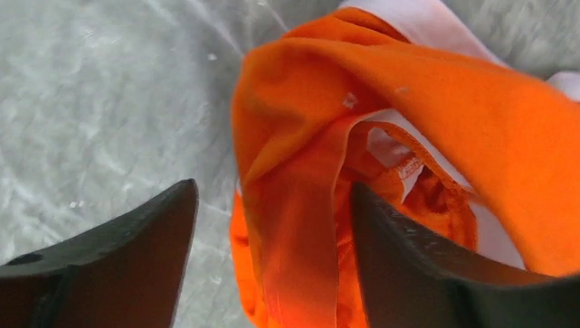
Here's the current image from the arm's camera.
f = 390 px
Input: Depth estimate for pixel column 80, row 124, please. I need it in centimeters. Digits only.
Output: 16.8
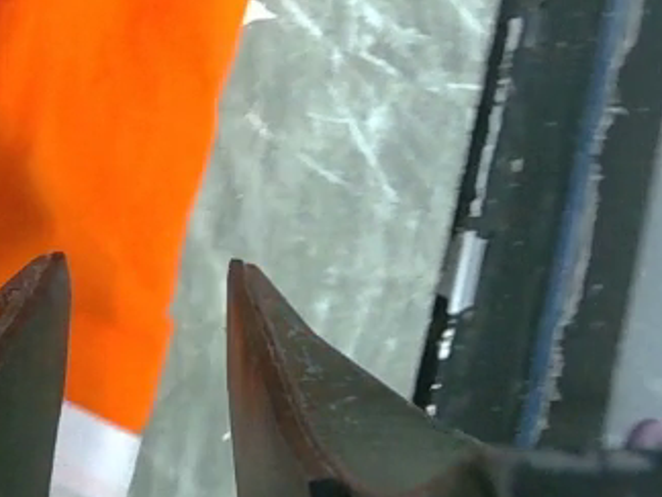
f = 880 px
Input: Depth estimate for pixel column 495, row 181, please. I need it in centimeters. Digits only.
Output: 34.5
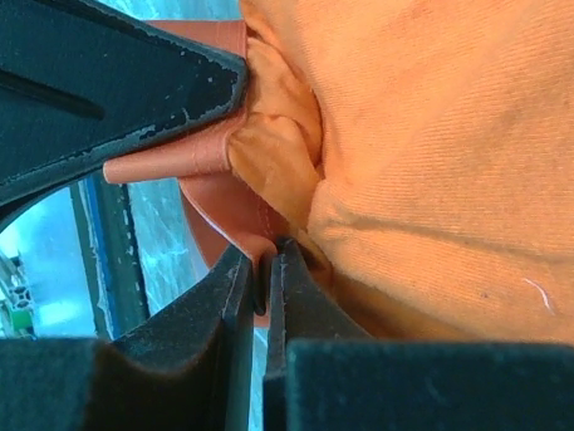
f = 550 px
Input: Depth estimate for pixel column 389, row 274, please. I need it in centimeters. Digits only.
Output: 10.4
